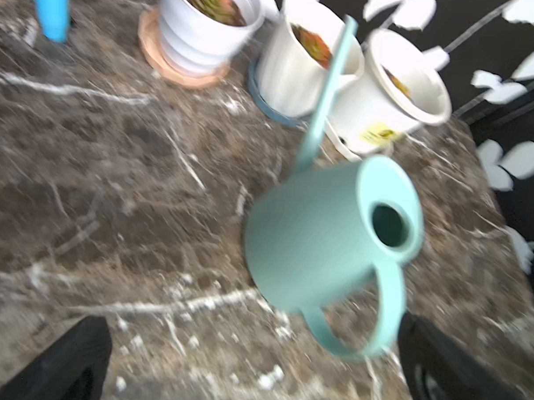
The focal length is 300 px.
Give the lateral move that would center the gripper on the teal watering can. Measure in m.
Looks like 0.070 meters to the right.
gripper pushed 0.24 meters where it points... still short of the teal watering can?
no
